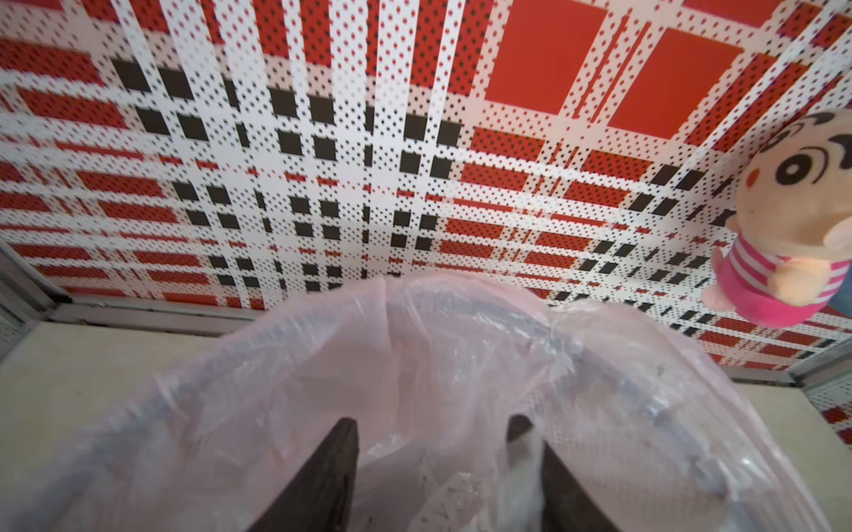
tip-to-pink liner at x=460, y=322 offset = 1 cm to the right, then 1 cm up, then 5 cm forward
